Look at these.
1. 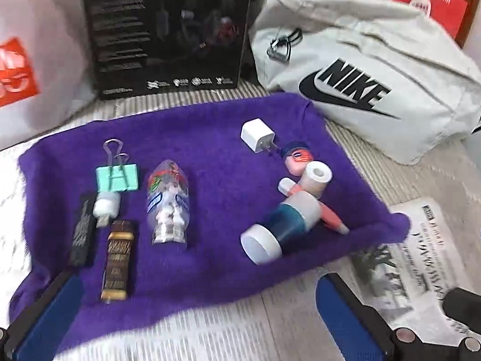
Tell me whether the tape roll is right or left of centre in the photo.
Right.
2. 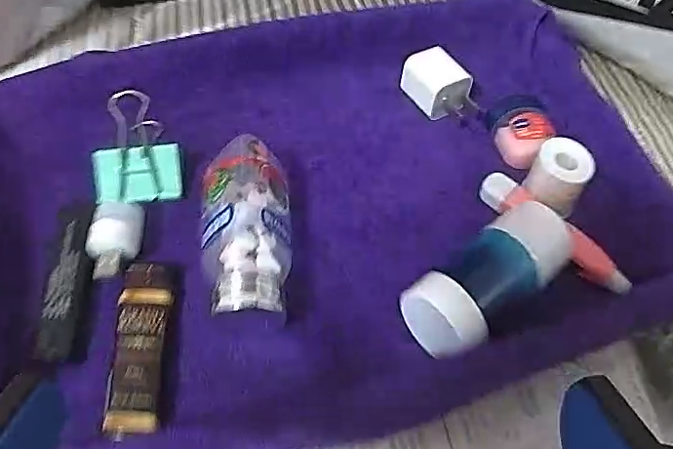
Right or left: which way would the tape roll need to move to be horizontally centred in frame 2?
Left.
